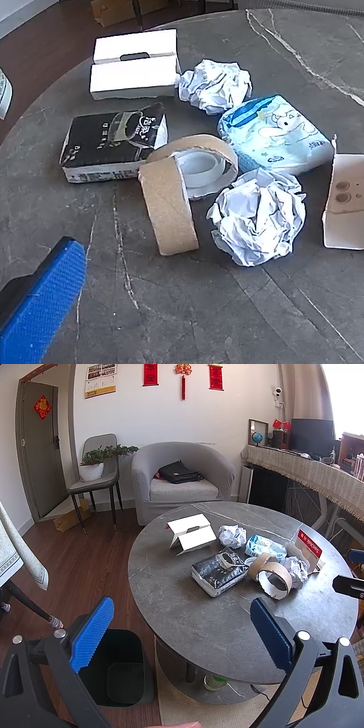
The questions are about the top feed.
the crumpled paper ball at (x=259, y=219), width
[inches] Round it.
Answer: 2 inches
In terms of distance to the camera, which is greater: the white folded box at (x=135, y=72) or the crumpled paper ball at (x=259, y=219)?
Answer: the white folded box
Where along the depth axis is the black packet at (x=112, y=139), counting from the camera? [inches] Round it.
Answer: 10 inches
